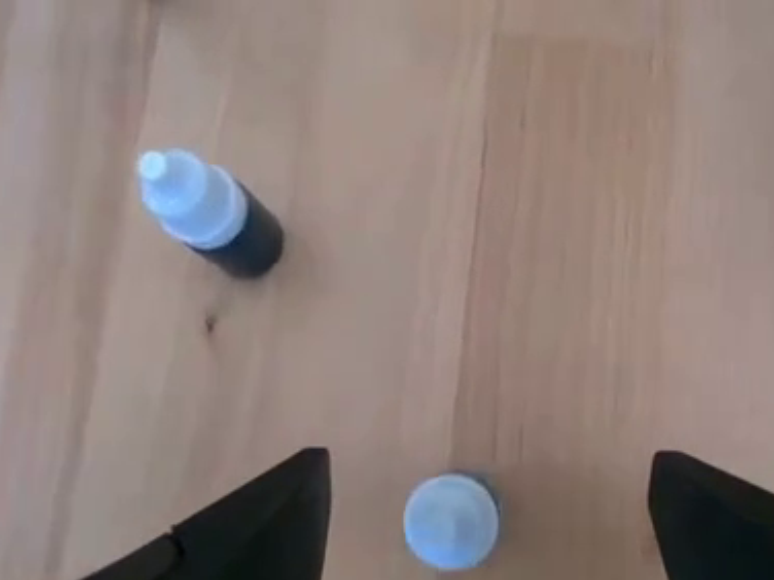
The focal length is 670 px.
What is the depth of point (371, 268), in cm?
16.9
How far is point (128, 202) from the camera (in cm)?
18.0
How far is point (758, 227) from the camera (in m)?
0.159
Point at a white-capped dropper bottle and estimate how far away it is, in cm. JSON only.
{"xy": [447, 519], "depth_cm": 11.8}
